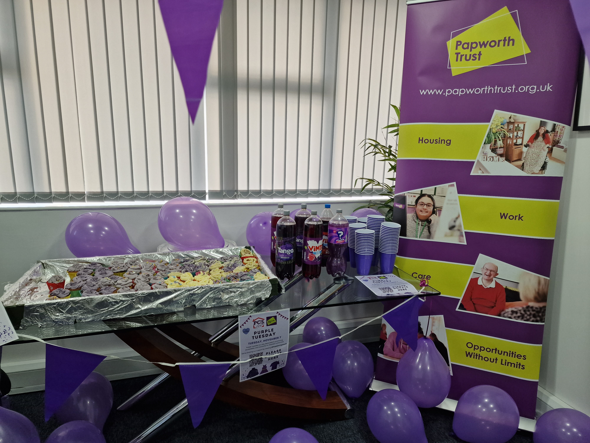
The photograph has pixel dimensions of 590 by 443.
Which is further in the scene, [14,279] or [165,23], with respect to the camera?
[14,279]

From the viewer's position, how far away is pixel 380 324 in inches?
101

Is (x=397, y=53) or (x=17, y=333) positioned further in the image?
(x=397, y=53)

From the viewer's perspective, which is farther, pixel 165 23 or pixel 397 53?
pixel 397 53

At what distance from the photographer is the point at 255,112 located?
6.86 feet

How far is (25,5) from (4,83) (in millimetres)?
390

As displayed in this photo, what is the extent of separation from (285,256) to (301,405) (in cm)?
79

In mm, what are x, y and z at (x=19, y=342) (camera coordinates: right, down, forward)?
(-817, 359, 1009)

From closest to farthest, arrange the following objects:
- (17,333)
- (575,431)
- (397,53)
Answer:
(17,333) < (575,431) < (397,53)

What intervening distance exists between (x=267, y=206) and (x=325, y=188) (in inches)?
17.2

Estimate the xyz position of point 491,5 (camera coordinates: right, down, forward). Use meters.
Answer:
(0.87, -0.95, 1.49)

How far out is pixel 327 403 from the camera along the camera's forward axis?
5.72 feet

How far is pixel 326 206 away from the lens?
5.32ft

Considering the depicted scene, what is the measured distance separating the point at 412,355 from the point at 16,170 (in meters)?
2.24

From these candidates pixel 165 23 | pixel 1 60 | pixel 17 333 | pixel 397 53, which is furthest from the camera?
pixel 397 53

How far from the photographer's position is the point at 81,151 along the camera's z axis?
186 cm

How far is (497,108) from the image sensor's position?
5.11ft

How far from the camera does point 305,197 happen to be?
232 cm

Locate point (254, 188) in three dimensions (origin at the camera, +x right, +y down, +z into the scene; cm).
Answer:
(-26, -21, 220)

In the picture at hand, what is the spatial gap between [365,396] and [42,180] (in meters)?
2.14

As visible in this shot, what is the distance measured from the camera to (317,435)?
1.67 m

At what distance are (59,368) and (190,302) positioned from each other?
450 mm

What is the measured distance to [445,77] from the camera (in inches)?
63.2
